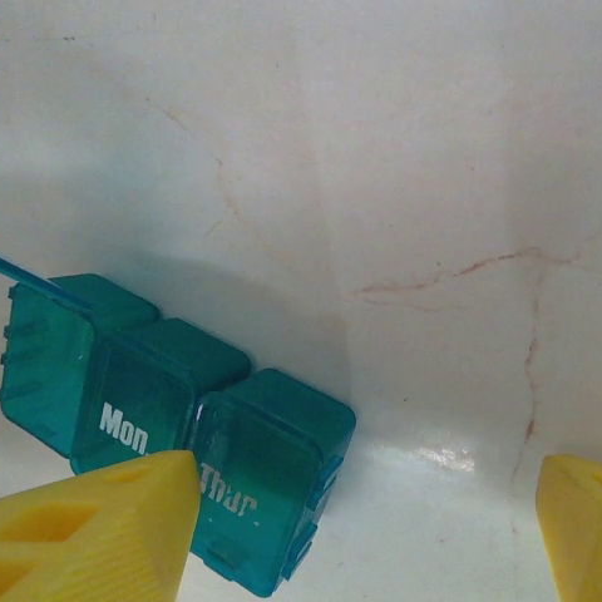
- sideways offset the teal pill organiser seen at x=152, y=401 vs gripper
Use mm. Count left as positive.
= 45
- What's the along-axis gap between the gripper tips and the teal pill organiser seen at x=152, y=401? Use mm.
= 13
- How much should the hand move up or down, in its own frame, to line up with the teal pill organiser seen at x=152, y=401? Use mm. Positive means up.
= 7
